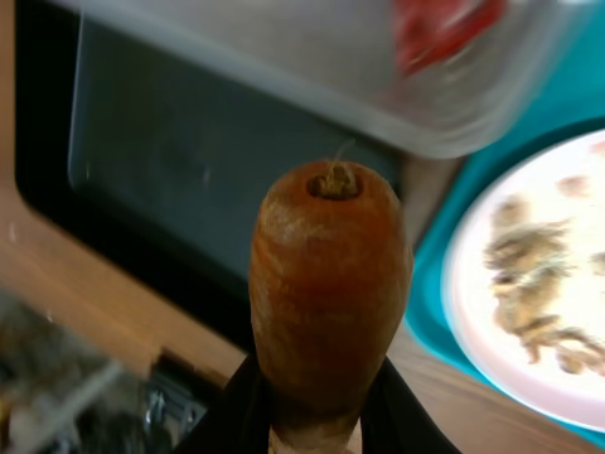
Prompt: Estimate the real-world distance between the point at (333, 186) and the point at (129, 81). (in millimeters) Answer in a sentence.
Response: Going straight from the point at (333, 186) to the point at (129, 81) covers 281 millimeters.

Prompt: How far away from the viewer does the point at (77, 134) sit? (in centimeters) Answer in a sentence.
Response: From where the picture was taken, the point at (77, 134) is about 33.8 centimeters away.

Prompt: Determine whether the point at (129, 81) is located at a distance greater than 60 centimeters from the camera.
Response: no

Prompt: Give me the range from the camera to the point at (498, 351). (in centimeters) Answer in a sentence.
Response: The estimated depth of the point at (498, 351) from the camera is 25.7 centimeters.

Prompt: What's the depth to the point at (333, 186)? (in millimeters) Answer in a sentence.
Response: Seen from the camera, the point at (333, 186) lies at a depth of 66 millimeters.

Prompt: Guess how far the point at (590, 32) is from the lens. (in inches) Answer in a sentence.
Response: From the viewpoint of this photo, the point at (590, 32) is 7.3 inches away.

